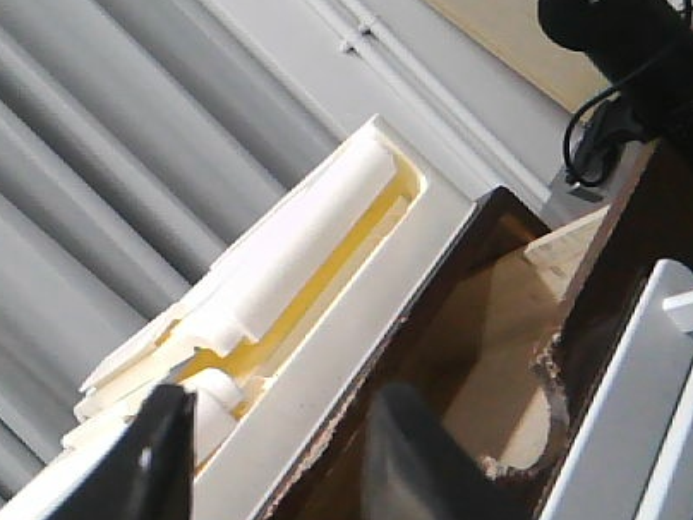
Along the approach direction, how far is the drawer near (364, 342) past the fingertips (metres)? No need to be exact. Digits only.
Answer:
0.24
Which way should I jog the tool to line it up with the drawer near (364, 342), left or right?
Answer:
right
